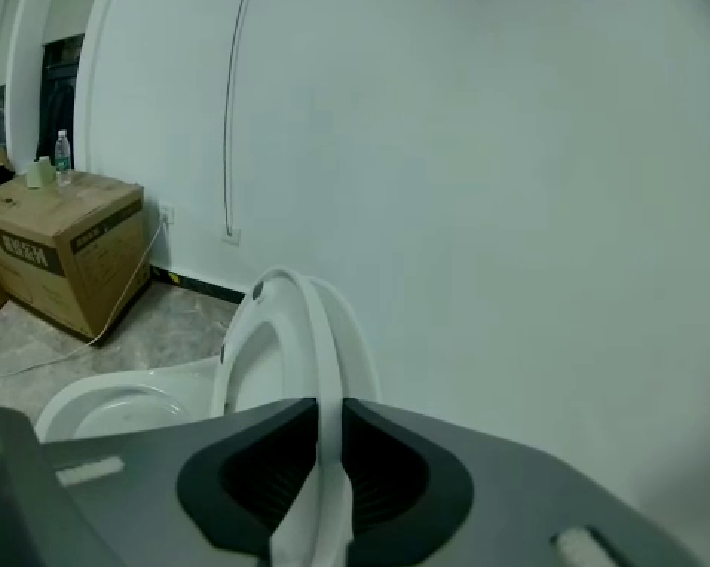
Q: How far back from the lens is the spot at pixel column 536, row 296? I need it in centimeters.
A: I'd say 25.5 cm.
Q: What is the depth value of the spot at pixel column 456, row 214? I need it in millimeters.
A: About 458 mm from the camera.
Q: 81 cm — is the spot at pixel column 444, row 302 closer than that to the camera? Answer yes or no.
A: Yes.
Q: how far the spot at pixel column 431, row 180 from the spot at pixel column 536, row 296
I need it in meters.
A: Somewhere around 0.456 m.
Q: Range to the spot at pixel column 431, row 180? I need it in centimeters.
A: Its depth is about 59.4 cm.
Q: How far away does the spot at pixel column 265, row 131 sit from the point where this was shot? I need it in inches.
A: It's about 27.8 in away.
